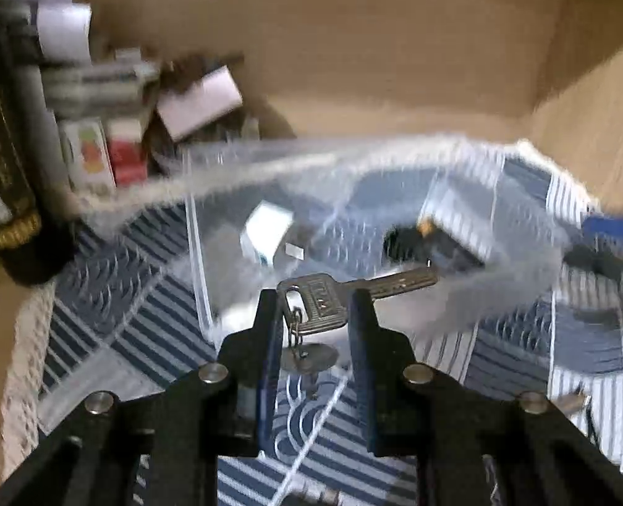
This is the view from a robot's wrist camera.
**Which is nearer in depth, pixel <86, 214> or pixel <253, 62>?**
Pixel <86, 214>.

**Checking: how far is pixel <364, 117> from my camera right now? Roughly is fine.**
0.43m.

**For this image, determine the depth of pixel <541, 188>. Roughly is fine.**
0.40m.

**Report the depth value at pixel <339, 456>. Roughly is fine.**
0.19m.

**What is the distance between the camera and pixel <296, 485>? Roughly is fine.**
0.18m.

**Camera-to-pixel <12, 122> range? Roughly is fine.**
0.18m.

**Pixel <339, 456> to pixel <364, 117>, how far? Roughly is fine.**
0.37m.

